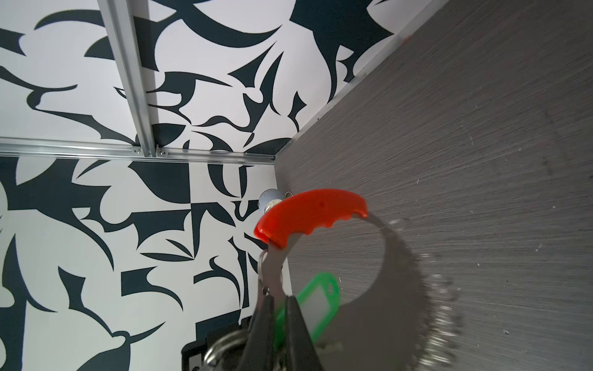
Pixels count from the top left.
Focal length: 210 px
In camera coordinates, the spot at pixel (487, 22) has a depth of two hundred fifty-four millimetres.
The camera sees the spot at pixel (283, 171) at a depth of seven hundred thirteen millimetres.
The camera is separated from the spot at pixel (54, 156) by five hundred forty-nine millimetres.
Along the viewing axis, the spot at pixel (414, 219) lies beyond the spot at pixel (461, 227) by fifty-four millimetres.
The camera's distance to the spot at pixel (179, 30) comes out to three hundred twenty-one millimetres.
